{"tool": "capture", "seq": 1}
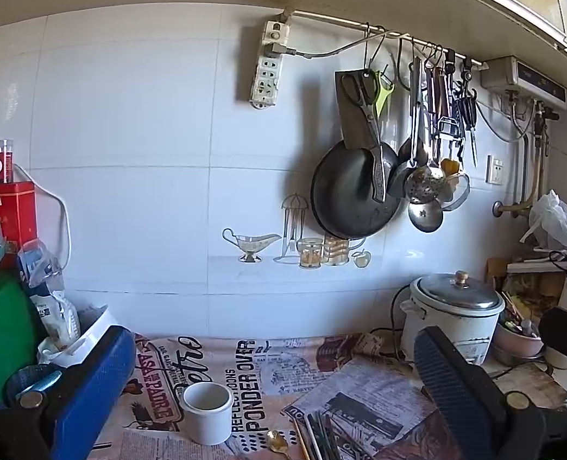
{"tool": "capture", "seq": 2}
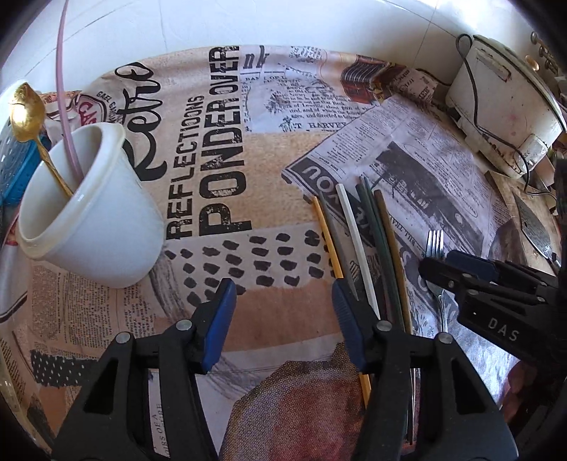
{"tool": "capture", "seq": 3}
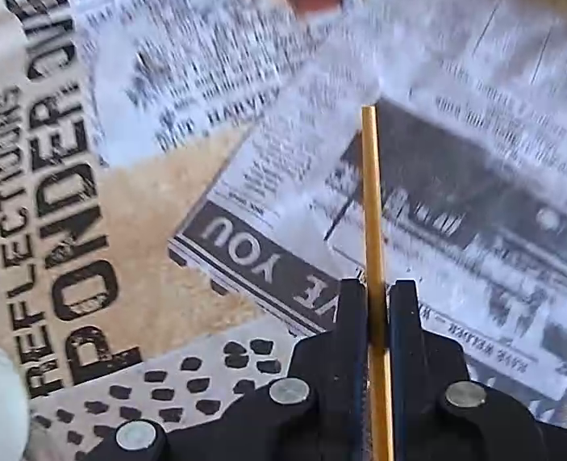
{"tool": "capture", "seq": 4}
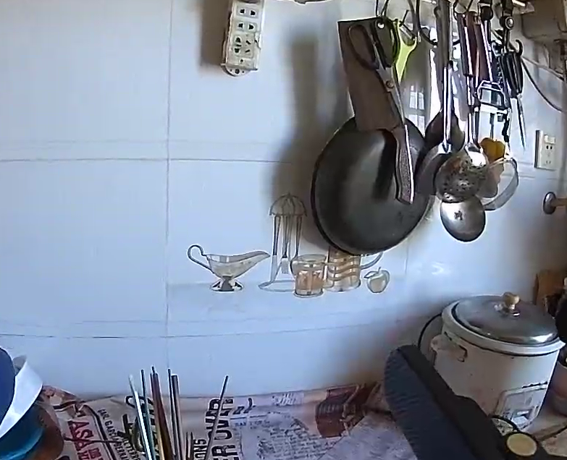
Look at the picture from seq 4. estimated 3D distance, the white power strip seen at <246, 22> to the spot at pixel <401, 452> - 0.75m.
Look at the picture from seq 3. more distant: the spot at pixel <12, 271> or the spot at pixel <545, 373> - The spot at pixel <12, 271>.
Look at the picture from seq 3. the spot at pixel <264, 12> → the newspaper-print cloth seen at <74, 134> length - 0.15m.
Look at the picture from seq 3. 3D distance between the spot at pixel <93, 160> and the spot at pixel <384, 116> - 0.18m.
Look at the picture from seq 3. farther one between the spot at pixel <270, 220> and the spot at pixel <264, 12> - The spot at pixel <264, 12>.
